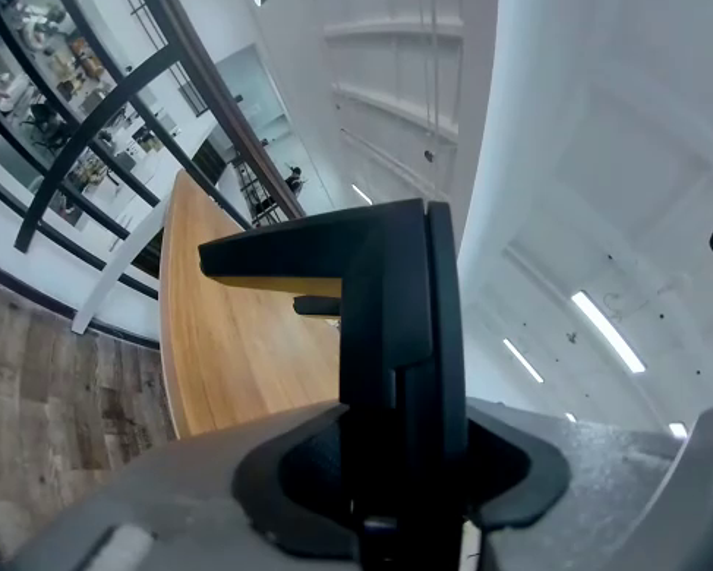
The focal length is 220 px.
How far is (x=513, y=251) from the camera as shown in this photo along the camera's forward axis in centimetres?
307.8

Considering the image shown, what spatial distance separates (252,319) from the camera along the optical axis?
1.574ft

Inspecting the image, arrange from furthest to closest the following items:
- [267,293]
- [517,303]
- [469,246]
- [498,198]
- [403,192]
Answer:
[403,192] > [517,303] > [469,246] > [498,198] > [267,293]

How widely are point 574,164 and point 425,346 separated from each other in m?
3.057

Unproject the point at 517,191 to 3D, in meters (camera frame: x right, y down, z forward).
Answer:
(1.743, -1.067, 1.943)

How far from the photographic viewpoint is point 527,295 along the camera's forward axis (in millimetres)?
3288

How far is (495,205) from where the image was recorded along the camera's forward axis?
6.328 ft

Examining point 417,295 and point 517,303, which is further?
point 517,303

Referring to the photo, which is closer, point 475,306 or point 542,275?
point 542,275

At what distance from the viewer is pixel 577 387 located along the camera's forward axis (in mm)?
3015

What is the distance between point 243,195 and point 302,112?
2.660 m

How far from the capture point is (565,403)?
3.527 meters

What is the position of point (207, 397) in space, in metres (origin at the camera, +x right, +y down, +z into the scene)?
(-0.186, 0.134, 0.237)

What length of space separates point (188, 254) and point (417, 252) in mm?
465

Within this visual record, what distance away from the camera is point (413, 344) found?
7.8 centimetres

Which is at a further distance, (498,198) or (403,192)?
(403,192)

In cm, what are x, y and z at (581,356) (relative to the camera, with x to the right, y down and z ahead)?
(397.7, 131.8, 265.7)

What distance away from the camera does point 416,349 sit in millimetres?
77

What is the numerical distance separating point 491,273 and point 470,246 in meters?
2.131

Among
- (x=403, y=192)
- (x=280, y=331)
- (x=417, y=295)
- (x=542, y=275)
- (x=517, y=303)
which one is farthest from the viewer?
(x=403, y=192)

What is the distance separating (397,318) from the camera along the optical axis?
8.2cm

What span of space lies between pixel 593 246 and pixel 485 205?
1.726 m

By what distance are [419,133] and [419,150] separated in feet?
1.089
